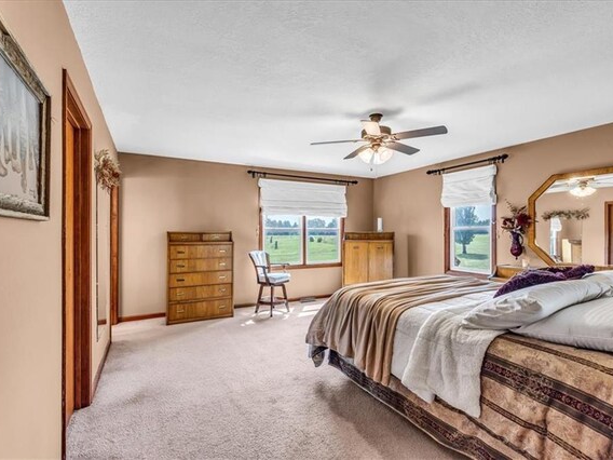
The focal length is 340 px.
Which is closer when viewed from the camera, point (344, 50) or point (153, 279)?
point (344, 50)

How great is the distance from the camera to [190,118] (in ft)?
11.0

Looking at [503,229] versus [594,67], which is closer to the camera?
[594,67]

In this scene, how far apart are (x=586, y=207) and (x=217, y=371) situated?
4073mm

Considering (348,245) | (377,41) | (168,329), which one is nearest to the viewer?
(377,41)

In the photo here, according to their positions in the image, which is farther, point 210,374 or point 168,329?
point 168,329

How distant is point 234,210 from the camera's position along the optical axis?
216 inches

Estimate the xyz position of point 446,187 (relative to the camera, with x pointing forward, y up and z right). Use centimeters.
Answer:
(507, 64, 211)

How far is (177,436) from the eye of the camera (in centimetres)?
213

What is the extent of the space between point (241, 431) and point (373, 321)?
3.69 ft

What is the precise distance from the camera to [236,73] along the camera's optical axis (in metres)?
2.41

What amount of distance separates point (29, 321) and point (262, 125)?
274 cm

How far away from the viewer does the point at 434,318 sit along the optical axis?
6.82 feet

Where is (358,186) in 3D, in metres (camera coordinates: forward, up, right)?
(6.54, 0.84, 1.01)

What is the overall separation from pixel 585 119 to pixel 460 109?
4.34ft

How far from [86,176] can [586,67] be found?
351 centimetres

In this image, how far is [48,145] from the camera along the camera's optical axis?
134cm

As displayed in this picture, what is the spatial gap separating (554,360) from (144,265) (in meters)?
4.83

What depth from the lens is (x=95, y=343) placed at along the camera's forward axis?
2.80m

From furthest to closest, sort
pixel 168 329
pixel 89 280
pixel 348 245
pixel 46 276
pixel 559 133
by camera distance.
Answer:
pixel 348 245 > pixel 168 329 > pixel 559 133 > pixel 89 280 > pixel 46 276

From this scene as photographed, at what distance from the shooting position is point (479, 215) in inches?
188

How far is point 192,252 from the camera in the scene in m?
4.70

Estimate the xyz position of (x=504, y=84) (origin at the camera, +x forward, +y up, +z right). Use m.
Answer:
(2.53, 1.09, 1.49)
